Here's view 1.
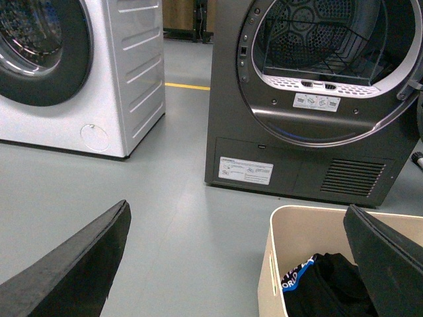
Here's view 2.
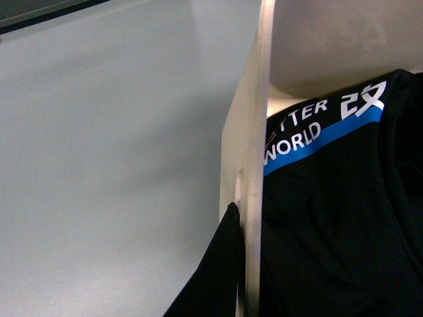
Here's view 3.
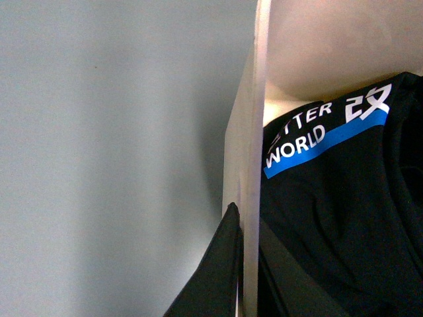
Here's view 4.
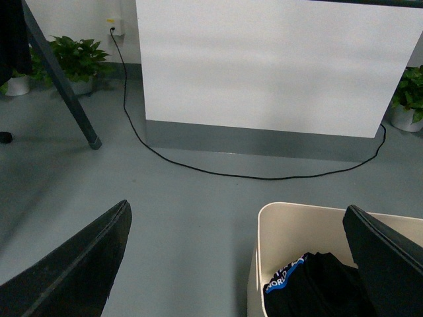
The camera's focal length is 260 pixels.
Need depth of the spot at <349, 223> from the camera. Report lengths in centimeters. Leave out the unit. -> 9.6
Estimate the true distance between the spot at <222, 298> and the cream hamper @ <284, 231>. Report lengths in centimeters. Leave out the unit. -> 21.8
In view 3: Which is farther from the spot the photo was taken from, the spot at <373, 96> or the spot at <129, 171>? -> spot at <129, 171>
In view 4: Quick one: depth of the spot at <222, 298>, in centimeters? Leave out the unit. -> 60.8
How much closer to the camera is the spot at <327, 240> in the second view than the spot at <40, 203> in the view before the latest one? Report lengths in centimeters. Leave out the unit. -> 19.1
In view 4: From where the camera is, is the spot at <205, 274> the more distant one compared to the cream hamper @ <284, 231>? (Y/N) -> Y
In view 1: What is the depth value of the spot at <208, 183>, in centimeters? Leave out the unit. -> 98.6
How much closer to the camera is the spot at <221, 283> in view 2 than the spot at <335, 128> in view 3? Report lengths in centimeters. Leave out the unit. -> 17.1
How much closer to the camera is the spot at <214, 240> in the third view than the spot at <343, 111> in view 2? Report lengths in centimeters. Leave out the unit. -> 15.3
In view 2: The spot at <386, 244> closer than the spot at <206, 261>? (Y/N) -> N
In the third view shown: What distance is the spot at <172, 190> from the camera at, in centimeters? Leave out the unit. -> 41.3
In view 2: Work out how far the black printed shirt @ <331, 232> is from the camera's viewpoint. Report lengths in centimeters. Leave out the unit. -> 21.2
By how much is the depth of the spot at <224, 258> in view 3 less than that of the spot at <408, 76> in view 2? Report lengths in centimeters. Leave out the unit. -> 14.9
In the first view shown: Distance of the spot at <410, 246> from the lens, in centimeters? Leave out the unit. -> 7.6
